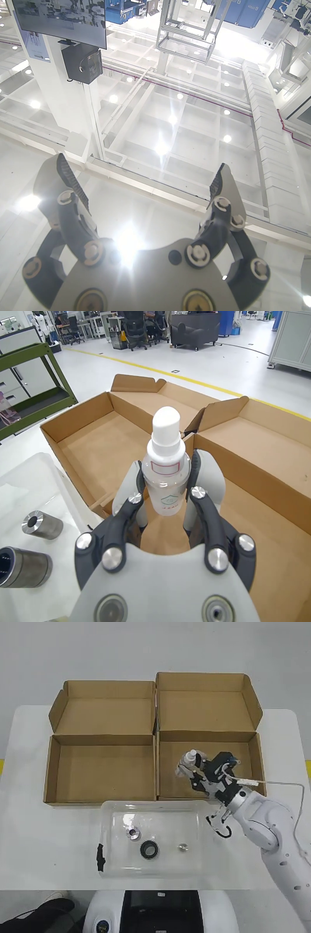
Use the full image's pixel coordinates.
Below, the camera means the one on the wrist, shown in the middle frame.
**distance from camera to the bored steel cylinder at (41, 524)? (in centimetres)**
21.3 cm

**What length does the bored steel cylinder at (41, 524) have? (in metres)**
0.062 m

